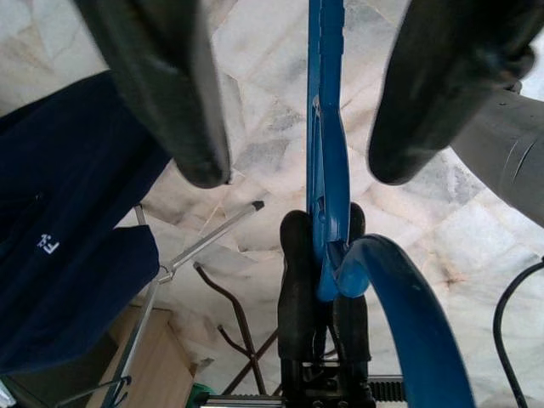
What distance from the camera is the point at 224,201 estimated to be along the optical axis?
1024 mm

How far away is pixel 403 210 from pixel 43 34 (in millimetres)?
1053

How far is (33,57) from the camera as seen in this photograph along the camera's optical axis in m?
0.874

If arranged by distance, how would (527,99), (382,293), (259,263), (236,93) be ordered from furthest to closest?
1. (259,263)
2. (236,93)
3. (527,99)
4. (382,293)

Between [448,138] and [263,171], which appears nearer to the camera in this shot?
[448,138]

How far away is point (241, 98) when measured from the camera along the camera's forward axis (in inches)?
32.86

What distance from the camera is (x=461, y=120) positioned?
0.253ft

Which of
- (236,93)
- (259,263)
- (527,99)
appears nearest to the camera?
(527,99)

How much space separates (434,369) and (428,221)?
3.351ft

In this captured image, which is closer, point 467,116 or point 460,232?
point 467,116

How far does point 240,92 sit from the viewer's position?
82.6cm

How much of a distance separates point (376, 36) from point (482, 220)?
0.597m

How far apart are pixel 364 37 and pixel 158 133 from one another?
2.550ft

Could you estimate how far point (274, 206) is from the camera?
100.9 cm

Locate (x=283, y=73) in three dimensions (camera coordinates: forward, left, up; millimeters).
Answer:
(788, -25, 311)

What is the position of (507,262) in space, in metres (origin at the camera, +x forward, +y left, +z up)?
(1.039, -0.727, -0.170)

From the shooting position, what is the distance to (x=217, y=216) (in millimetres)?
1064

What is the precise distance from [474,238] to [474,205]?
0.129 m

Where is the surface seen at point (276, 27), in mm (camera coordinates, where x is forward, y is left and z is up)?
(733, -8, 390)

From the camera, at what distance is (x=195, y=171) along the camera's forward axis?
8.4 centimetres

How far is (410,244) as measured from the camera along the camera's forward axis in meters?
1.050

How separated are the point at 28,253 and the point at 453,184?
0.928 m

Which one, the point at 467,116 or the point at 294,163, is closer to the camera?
the point at 467,116
